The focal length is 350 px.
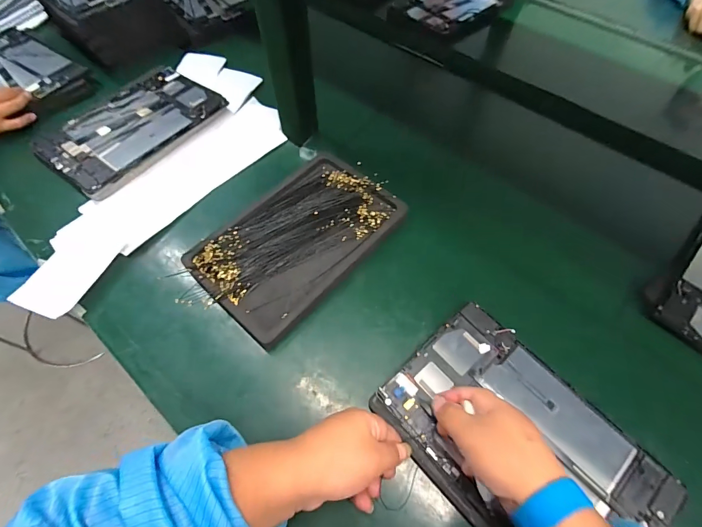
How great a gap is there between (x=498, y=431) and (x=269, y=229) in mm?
323

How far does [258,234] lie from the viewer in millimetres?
435

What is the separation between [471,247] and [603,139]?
0.31 m

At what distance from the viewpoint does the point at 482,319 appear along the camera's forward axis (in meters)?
0.38

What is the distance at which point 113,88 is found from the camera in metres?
0.58

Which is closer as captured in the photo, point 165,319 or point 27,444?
point 165,319

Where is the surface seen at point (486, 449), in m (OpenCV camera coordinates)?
(0.101, 0.139, 0.263)

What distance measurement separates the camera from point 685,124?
1116 millimetres

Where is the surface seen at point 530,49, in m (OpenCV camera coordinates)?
(0.443, -0.528, 0.868)

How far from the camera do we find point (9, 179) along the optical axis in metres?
0.49

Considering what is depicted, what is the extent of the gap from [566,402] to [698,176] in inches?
15.81

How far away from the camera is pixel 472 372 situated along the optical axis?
1.173 feet

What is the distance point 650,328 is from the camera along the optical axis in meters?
0.40

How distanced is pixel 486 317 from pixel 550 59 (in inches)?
30.89

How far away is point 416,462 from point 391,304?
0.16 metres

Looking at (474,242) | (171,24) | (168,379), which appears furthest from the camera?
(171,24)

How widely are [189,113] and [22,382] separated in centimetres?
114.2

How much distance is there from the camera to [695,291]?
1.358 ft

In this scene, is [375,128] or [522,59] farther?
[522,59]

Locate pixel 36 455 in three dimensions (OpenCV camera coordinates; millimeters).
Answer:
(-938, 571, 1051)

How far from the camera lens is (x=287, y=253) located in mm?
428

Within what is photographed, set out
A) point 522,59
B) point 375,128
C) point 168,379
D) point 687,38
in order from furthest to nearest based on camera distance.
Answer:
point 522,59 → point 687,38 → point 375,128 → point 168,379

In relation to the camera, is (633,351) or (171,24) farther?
(171,24)
